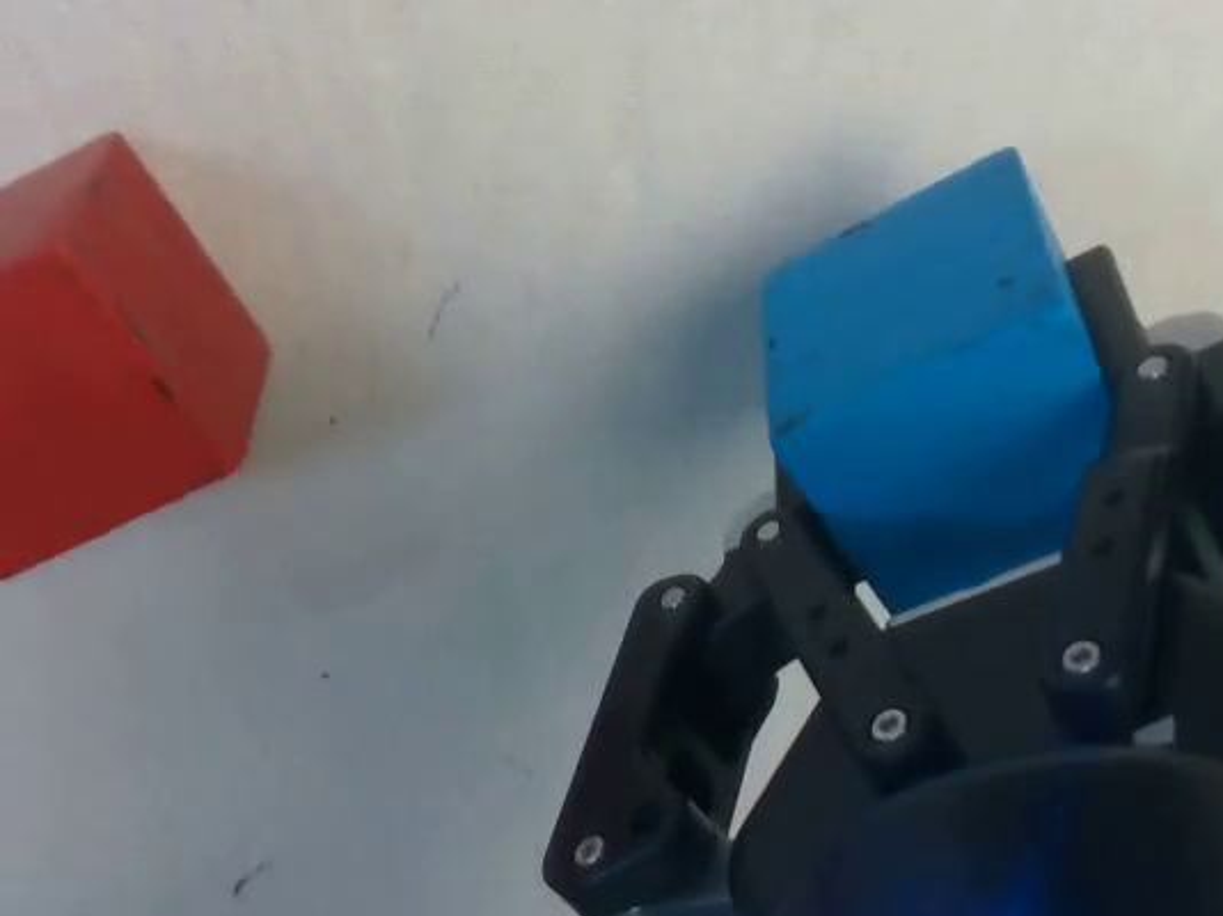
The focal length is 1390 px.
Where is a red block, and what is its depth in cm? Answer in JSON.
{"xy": [133, 356], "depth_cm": 22.7}
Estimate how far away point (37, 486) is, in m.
0.24
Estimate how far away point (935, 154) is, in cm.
28.1
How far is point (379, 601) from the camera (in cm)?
32.5
